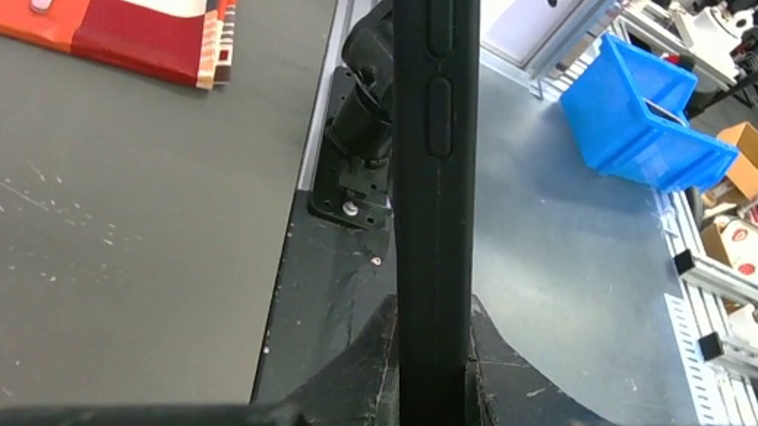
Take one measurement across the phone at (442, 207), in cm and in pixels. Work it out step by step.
True span ≈ 1.3 cm
Endpoints: (394, 207), (473, 207)
Apparent span = 473 - 394 = 79 px
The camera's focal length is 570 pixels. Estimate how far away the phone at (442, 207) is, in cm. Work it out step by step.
Distance from the camera = focal length * true span / apparent span = 570 * 1.3 / 79 = 9.4 cm
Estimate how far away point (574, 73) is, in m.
0.90
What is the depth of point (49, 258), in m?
0.35
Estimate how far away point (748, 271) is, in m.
2.29
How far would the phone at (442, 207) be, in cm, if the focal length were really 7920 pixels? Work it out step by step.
Distance from the camera = focal length * true span / apparent span = 7920 * 1.3 / 79 = 130.3 cm
